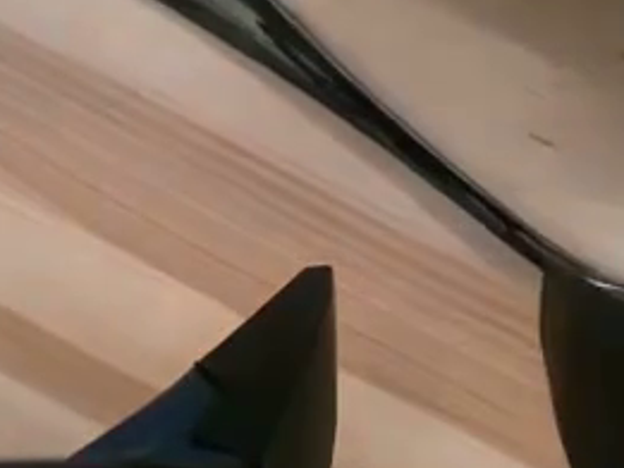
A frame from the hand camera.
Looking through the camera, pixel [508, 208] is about 136mm away.
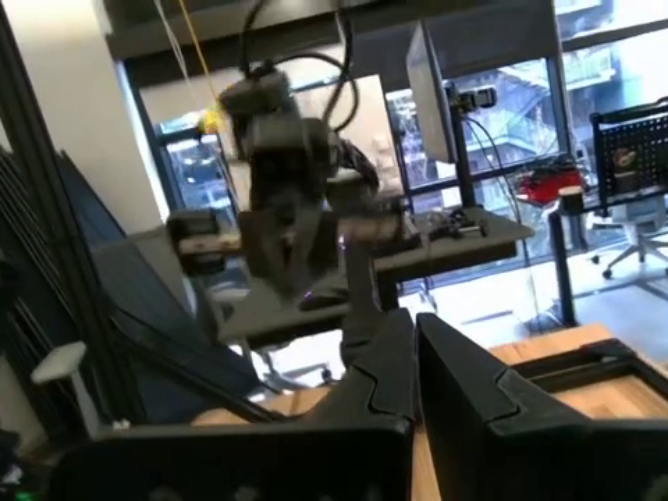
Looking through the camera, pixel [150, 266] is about 2227mm away.
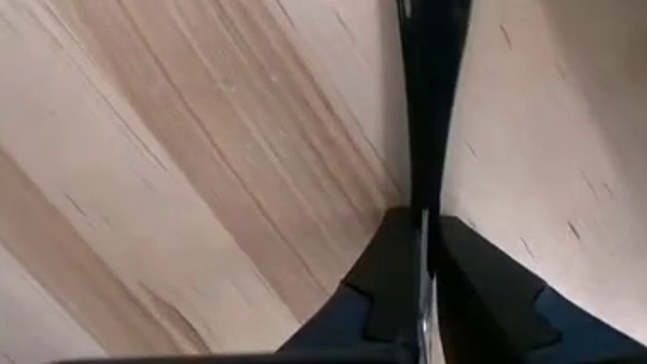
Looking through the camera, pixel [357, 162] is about 92mm away.
